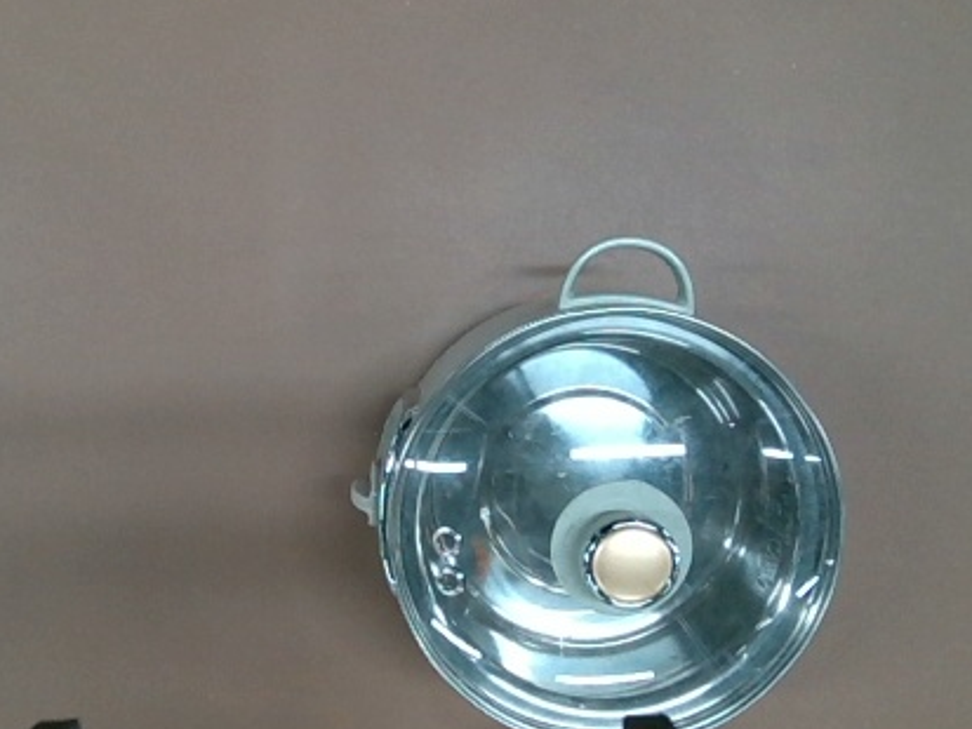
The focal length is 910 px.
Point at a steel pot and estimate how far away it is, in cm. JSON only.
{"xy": [601, 492], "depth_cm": 46.0}
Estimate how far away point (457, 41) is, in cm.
58.2
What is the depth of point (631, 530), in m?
0.436
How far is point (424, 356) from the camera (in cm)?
60.7
